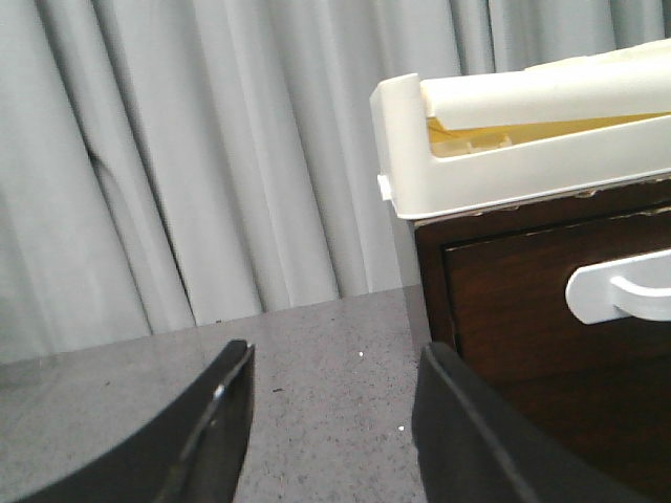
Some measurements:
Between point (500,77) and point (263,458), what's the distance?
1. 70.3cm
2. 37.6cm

2

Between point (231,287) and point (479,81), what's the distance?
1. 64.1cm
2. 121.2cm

1

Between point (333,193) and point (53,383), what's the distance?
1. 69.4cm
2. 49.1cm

2

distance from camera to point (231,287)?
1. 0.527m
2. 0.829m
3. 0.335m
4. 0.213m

2

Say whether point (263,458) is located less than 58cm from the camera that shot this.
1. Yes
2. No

1

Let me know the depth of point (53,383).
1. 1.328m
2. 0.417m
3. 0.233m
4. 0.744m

4

